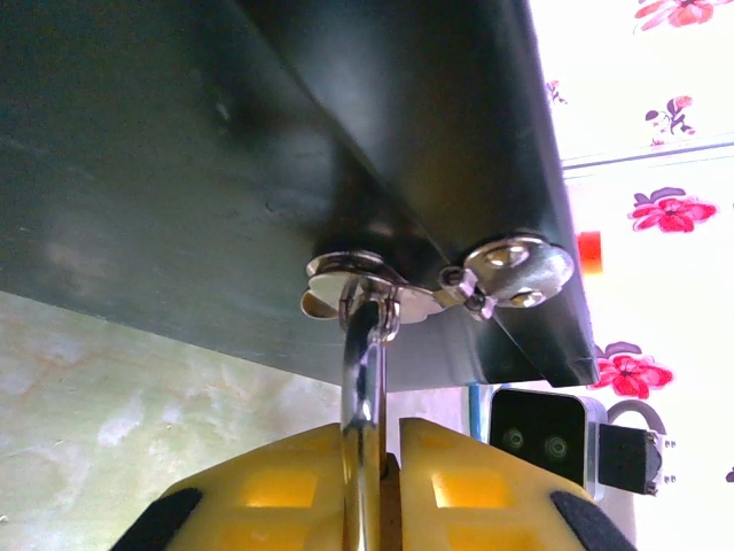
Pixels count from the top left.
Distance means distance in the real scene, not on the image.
**Question:** how far is it the point at x=29, y=494 to the point at x=69, y=316
Tell me briefly.
**Answer:** Around 0.038 meters.

**Question:** So how far is the point at x=108, y=437 from the point at x=265, y=429? Tell me briefly.
**Answer:** Around 0.060 meters, point to point.

**Question:** More than 0.3 meters between the camera and the point at x=668, y=161? True or false?
**Answer:** true

